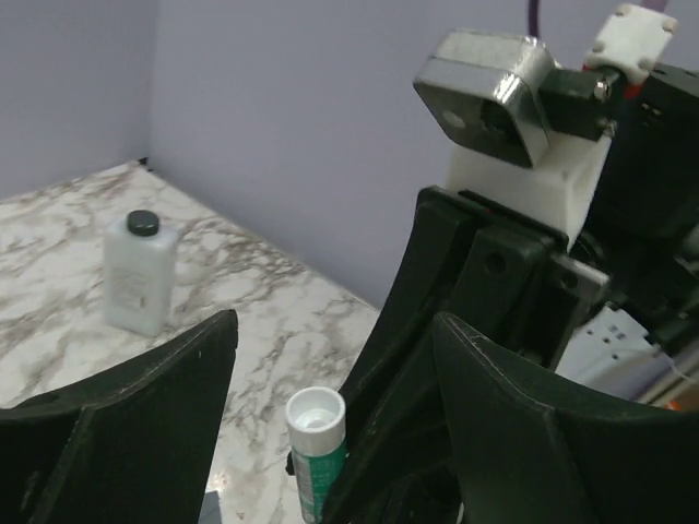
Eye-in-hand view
dist the dark cap located at column 142, row 223 to the small white cap located at column 317, row 408 - 17 inches
the small white cap located at column 317, row 408 depth estimate - 6 inches
the dark cap located at column 142, row 223 z-depth - 19 inches
